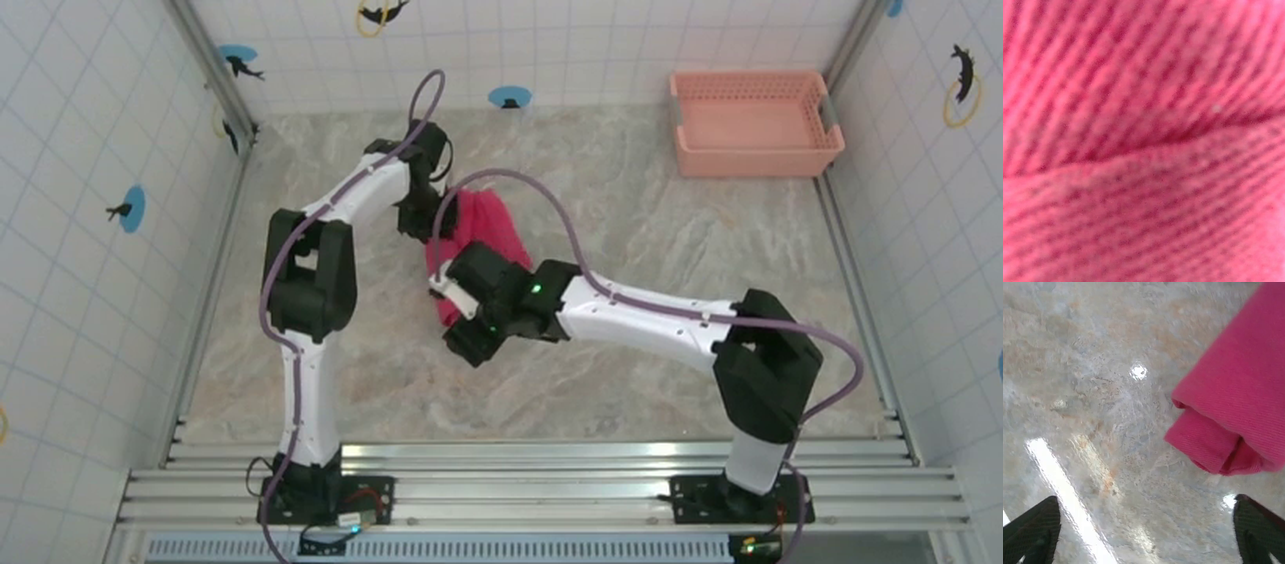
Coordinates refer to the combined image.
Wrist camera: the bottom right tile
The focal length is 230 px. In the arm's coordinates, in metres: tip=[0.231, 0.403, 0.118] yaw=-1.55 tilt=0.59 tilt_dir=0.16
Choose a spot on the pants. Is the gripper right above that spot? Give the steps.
Pants: at (1258, 399)
Where the gripper would land: (1158, 480)
Gap right in the picture ≈ 0.059 m
Gap up in the picture ≈ 0.051 m
Picture right, in the arm's axes = (cos(yaw), sin(yaw)) = (cos(-1.55), sin(-1.55)) = (0.021, -1.000)
Picture up, in the arm's axes = (-sin(yaw), cos(yaw)) = (1.000, 0.021)
Move = gap right × picture right + gap up × picture up = 0.059 × (0.021, -1.000) + 0.051 × (1.000, 0.021) = (0.052, -0.058) m
New position = tip + move = (0.231, 0.403) + (0.052, -0.058) = (0.283, 0.345) m
Distance to move = √(0.052² + (-0.058)²) = 0.078 m
Lined up (within 0.02 m)? 0.078 ≥ 0.02, so no
